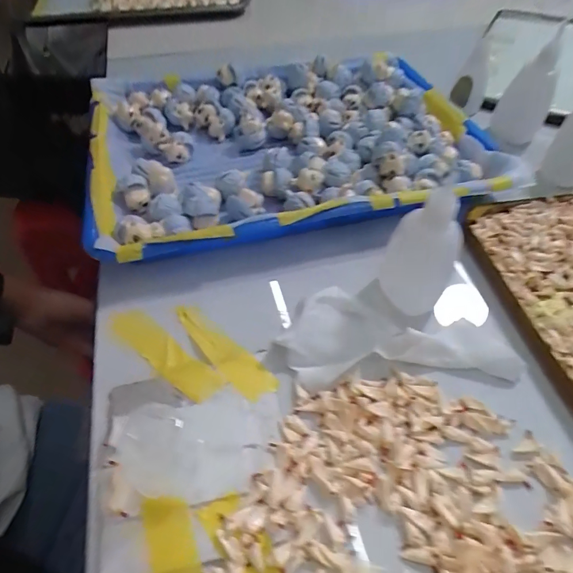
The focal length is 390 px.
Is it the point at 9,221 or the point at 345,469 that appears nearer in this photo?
the point at 345,469

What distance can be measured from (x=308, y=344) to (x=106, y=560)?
138 mm

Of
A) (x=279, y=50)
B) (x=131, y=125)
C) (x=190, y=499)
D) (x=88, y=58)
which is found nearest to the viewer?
(x=190, y=499)

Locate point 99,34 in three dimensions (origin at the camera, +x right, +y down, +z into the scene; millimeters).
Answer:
(-377, -508, 787)

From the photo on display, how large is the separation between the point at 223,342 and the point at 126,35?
68.4 centimetres

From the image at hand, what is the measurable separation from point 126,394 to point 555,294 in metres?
0.280

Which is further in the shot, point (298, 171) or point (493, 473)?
point (298, 171)

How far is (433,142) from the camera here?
0.341 metres

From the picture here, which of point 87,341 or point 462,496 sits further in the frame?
point 87,341

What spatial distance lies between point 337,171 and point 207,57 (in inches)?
13.48

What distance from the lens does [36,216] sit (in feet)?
2.386

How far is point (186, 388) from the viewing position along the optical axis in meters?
0.219

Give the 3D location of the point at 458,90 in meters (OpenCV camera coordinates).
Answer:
(0.177, -0.202, 0.401)

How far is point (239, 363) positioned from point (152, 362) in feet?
0.172

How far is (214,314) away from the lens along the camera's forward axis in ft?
0.832

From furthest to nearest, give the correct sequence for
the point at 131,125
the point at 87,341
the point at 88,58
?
the point at 88,58 → the point at 87,341 → the point at 131,125

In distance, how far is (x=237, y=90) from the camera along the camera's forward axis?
401 millimetres

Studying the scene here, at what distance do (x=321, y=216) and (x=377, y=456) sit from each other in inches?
6.18

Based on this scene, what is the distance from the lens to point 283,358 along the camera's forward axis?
0.229 metres

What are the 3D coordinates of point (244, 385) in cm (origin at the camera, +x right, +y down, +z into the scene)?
(-2.4, 5.6, 22.0)

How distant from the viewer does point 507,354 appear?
0.226 meters

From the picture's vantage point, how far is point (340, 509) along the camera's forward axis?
0.183 meters

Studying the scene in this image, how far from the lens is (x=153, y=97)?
0.383m
